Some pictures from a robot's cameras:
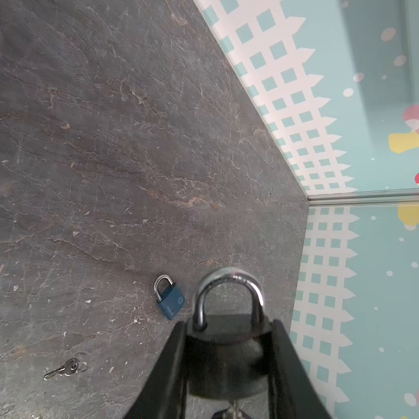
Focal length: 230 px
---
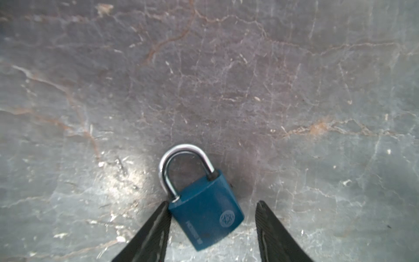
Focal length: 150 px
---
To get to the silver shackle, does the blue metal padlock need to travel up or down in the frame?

up

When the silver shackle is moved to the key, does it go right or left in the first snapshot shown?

left

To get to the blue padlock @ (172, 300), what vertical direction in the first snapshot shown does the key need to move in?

up

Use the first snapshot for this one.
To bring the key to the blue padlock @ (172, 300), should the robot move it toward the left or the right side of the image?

right

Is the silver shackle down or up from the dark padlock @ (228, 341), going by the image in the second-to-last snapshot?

up

